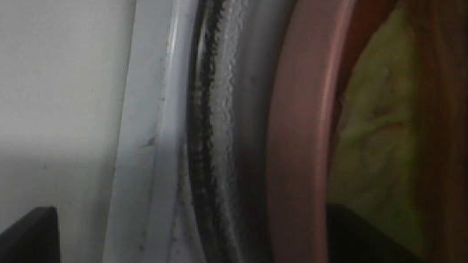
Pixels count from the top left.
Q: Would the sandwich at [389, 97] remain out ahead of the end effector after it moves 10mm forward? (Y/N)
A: Y
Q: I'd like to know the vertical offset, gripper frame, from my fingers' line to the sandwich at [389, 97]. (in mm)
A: Up 32mm
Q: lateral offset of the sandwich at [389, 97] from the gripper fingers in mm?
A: Right 61mm
